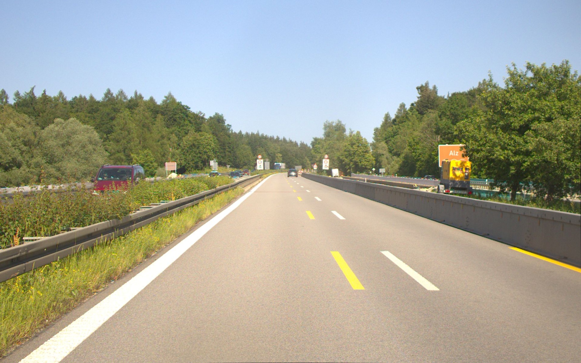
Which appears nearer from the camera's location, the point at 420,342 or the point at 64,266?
the point at 420,342

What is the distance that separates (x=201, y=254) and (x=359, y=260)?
284 centimetres

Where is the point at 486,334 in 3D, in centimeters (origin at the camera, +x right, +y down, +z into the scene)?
(181, 142, 947)

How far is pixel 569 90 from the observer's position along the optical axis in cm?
4477

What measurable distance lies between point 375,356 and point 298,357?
2.06 feet

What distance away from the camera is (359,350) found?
8715 millimetres

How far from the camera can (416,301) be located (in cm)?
1172

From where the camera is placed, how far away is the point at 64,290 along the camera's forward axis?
10837 millimetres

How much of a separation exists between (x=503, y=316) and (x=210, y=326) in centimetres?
298

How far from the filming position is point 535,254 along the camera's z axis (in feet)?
58.7

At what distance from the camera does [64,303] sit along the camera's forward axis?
10.9 m

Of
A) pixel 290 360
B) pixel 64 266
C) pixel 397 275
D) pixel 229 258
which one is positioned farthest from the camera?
pixel 229 258

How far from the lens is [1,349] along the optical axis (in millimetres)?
8136

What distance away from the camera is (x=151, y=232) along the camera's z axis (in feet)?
62.6

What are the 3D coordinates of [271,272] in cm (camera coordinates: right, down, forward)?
(-24, 136, 1492)

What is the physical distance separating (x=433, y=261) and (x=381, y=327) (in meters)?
7.08

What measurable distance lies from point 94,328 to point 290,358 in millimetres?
2343

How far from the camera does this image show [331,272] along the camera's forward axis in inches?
593

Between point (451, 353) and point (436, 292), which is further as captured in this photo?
point (436, 292)

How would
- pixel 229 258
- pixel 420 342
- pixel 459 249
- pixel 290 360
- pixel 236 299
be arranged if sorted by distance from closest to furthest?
pixel 290 360 → pixel 420 342 → pixel 236 299 → pixel 229 258 → pixel 459 249

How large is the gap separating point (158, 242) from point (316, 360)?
9.48 metres

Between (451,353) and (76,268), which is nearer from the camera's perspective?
(451,353)

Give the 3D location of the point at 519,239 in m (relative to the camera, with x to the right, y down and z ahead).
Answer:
(4.56, 1.21, 20.47)
